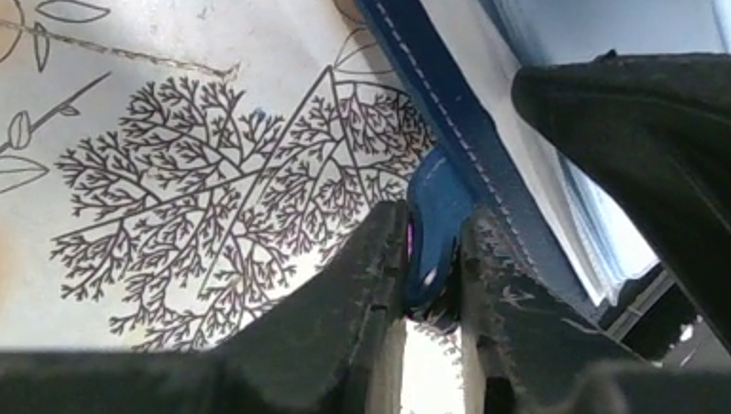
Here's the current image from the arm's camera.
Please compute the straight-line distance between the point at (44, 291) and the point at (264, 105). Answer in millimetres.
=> around 49 millimeters
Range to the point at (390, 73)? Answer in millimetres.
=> around 163 millimeters
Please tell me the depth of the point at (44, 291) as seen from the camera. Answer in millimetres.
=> around 145 millimeters
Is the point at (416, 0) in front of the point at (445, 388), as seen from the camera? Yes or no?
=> yes
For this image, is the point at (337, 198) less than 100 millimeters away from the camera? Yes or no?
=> no
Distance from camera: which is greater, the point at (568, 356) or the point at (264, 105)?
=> the point at (264, 105)
